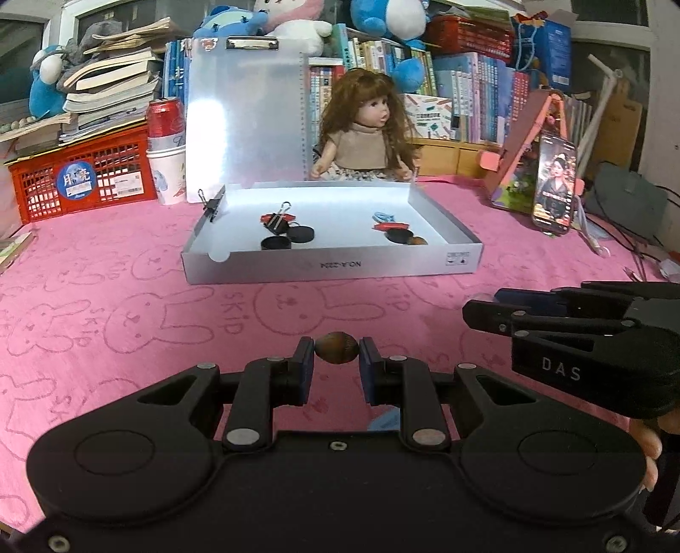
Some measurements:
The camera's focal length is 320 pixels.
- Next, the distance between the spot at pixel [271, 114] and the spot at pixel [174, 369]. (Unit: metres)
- 0.467 m
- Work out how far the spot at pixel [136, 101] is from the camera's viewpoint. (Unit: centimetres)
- 41.7 cm
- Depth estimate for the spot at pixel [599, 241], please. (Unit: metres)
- 0.444 m
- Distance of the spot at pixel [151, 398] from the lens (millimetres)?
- 71 mm
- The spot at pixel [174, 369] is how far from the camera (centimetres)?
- 19.4 cm
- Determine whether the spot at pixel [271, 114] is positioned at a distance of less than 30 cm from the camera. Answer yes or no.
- no
